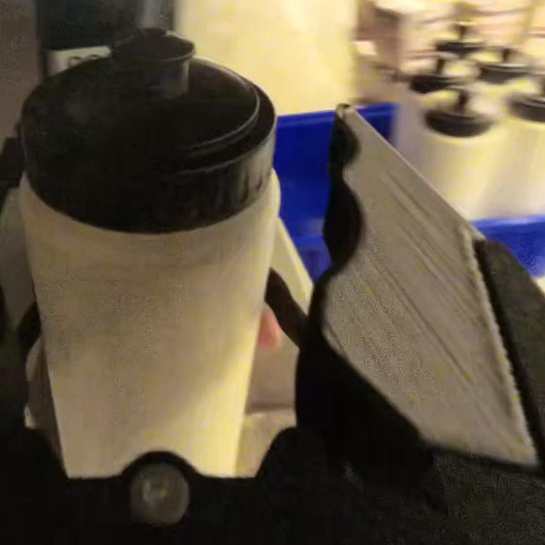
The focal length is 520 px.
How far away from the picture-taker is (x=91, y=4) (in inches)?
6.86

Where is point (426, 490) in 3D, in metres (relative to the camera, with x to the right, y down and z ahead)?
(0.016, 0.023, 0.071)

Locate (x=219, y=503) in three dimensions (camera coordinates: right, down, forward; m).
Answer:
(-0.006, 0.021, 0.057)

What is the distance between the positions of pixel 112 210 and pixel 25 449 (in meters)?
0.060

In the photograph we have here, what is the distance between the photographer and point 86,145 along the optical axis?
0.345 feet

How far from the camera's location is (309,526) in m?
0.058

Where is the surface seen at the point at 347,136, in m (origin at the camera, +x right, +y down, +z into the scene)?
(0.016, -0.032, 0.121)

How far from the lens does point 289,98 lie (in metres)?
0.986

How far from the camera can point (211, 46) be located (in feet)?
3.994

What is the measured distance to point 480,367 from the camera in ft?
0.262

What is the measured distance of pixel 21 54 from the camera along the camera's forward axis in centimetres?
360.9

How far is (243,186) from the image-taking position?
0.118 meters

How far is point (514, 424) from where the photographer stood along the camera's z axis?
75 mm
